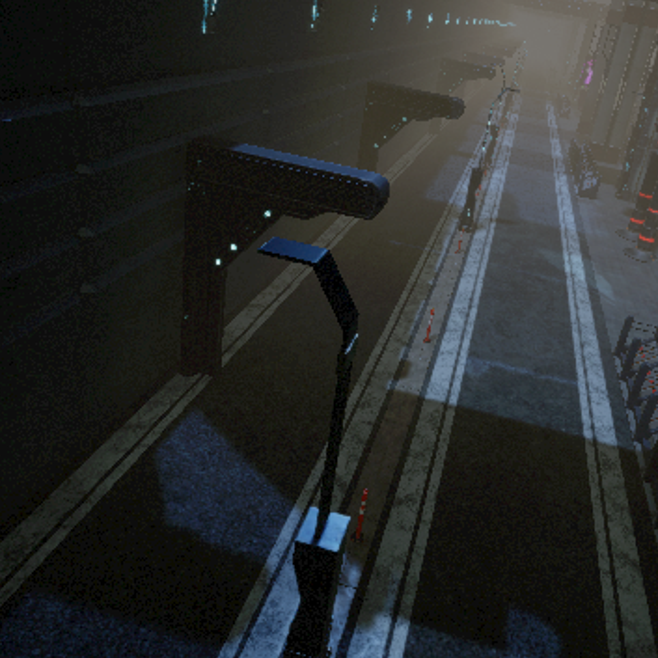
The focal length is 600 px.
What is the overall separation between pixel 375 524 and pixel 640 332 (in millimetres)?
11051

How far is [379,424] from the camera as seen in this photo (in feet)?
40.9

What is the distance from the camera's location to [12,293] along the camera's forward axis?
821 centimetres

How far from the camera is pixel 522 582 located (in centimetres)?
950

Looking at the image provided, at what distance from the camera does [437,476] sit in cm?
1129

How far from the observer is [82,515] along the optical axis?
10213mm

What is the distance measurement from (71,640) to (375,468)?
4.92m

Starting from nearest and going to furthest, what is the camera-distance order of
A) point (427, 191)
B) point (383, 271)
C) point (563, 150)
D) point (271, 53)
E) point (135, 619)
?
point (135, 619)
point (271, 53)
point (383, 271)
point (427, 191)
point (563, 150)

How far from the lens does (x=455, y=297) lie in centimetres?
1763

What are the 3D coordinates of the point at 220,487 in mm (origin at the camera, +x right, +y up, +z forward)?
(-1662, -2504, 10807)

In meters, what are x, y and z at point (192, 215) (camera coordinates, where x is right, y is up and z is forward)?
(-2.43, 2.16, 11.39)

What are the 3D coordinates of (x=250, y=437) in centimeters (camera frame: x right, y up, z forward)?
(-133, -190, 1186)

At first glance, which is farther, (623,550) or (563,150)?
(563,150)

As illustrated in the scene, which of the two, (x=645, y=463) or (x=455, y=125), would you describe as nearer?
(x=645, y=463)

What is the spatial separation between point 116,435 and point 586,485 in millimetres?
8626

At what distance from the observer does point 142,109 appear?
9347 mm

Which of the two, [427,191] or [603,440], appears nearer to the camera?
[603,440]

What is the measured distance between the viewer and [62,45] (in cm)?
781

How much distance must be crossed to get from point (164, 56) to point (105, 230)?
118 inches

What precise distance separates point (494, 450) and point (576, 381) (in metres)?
3.78

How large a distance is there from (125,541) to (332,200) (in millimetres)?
6004

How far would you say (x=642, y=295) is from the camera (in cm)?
1909

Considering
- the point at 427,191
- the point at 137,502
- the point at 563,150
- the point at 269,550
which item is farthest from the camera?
the point at 563,150
